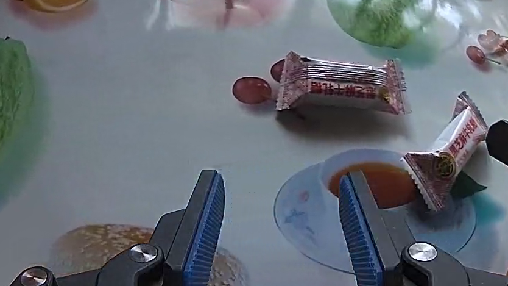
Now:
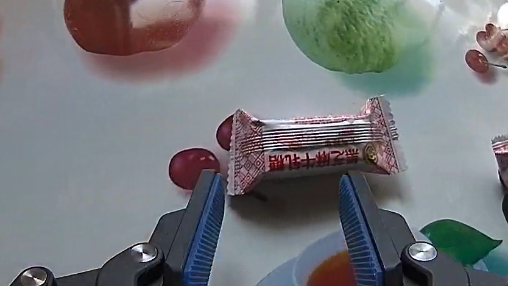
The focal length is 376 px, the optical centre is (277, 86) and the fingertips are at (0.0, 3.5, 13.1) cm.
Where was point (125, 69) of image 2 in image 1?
[202, 18]
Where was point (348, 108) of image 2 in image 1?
[371, 64]
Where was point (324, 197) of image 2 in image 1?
[348, 122]
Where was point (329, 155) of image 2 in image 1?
[354, 88]
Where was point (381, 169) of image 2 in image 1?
[391, 109]
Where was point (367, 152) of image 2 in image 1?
[382, 93]
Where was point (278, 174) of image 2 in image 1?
[316, 98]
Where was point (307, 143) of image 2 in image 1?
[339, 77]
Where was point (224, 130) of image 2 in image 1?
[277, 68]
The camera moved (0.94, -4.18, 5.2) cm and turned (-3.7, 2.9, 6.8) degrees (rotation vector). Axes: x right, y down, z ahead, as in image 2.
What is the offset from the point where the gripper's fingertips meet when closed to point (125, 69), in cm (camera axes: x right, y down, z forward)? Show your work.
Match in image 1: (202, 18)
Lens distortion: small
Corrected for the turn = (202, 18) rotated by (3.7, -2.9, -6.8) degrees = (172, 2)
Parallax in y = 2 - 69 = -67 px
Pixels from centre = 2 - 86 = -84 px
Depth = (focal length · move down - pixels from centre · move ahead) / parallax = (376 · (-4.18) - (-84) · 5.2) / (-67) = (-1571.68 - (-436.8)) / (-67) = -1134.88 / (-67) = 16.9 cm
Right of the camera ≈ -7.3 cm
Down from the camera ≈ -0.8 cm
Offset = (right, down, depth) - fingertips = (-7.3, -0.8, 16.9) - (0.0, 3.5, 13.1) = (-7.3, -4.3, 3.8) cm
Between the fingers? no
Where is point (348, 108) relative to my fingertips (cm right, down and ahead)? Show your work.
Match in image 1: (371, 64)
Lens distortion: small
Corrected for the turn = (371, 64) rotated by (3.7, -2.9, -6.8) degrees = (347, 30)
Parallax in y = 30 - 108 = -78 px
Pixels from centre = 30 - 86 = -56 px
Depth = (focal length · move down - pixels from centre · move ahead) / parallax = (376 · (-4.18) - (-56) · 5.2) / (-78) = (-1571.68 - (-291.2)) / (-78) = -1280.48 / (-78) = 16.4 cm
Right of the camera = (x - centre x) · depth / focal length = (348 - 277) · 16.4 / 376 = 3.1 cm
Down from the camera = (y - centre y) · depth / focal length = (108 - 86) · 16.4 / 376 = 1.0 cm
Offset = (right, down, depth) - fingertips = (3.1, 1.0, 16.4) - (0.0, 3.5, 13.1) = (3.1, -2.5, 3.3) cm
Between the fingers? no
